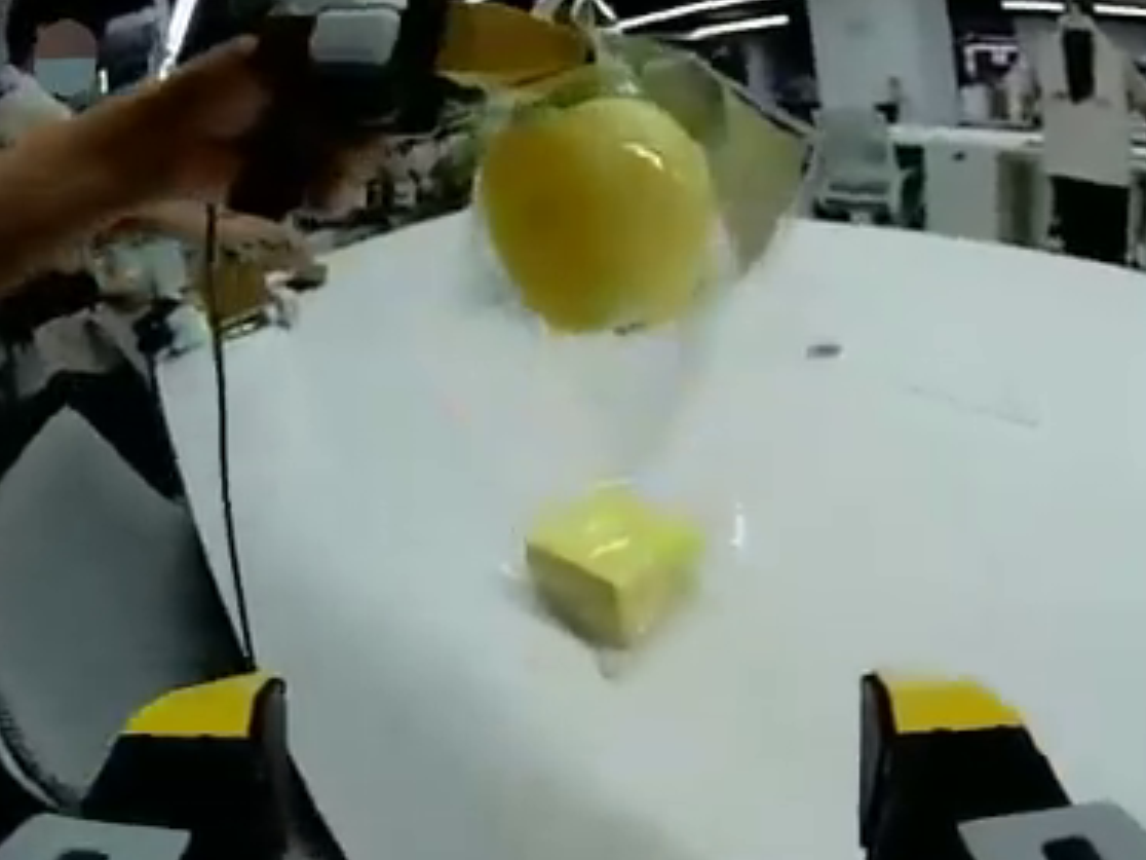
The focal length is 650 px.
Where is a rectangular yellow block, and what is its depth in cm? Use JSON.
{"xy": [614, 562], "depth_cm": 34.7}
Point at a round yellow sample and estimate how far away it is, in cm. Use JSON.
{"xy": [596, 192], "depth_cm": 18.1}
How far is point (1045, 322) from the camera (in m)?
0.616
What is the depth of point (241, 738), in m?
0.078
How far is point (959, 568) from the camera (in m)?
0.334
